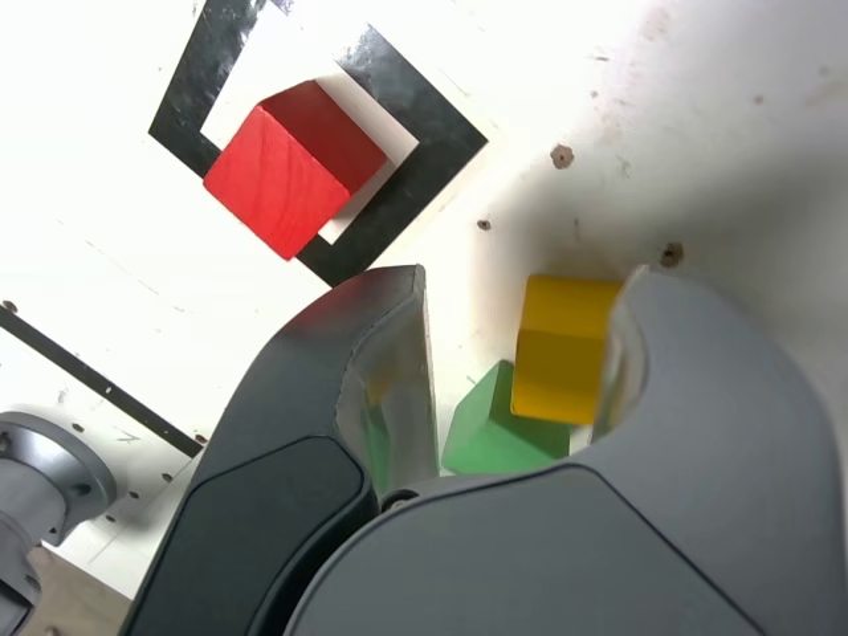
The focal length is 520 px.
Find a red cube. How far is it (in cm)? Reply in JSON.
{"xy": [298, 158], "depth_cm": 16.3}
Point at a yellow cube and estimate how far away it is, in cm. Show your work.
Pixel: (566, 310)
Edge pixels: (551, 420), (575, 280)
Size in pixels = √((575 - 551)² + (420 - 280)²) = 142 px
Real size ≈ 5.5 cm
Depth = focal length · real size / size in pixels = 520 · 5.5 / 142 = 20.1 cm
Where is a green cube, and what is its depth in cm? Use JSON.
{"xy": [490, 440], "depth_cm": 20.7}
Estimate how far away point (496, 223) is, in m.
0.202
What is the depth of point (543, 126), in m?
0.178
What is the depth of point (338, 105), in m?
0.191
